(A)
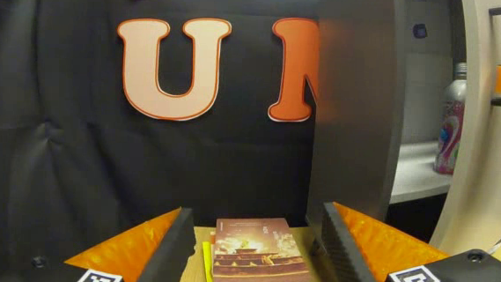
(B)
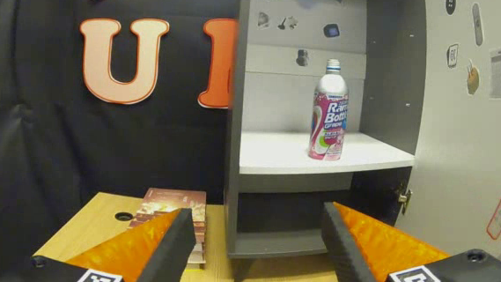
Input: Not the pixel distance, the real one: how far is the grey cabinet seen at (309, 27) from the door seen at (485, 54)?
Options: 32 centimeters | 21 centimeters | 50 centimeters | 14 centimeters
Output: 50 centimeters
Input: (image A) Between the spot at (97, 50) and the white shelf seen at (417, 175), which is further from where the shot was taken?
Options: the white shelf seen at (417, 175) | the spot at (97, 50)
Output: the spot at (97, 50)
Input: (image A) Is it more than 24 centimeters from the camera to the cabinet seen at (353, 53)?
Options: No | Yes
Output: Yes
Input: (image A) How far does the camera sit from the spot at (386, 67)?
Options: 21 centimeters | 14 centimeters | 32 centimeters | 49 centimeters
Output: 32 centimeters
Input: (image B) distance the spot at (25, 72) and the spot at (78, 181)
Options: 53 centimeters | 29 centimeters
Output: 53 centimeters
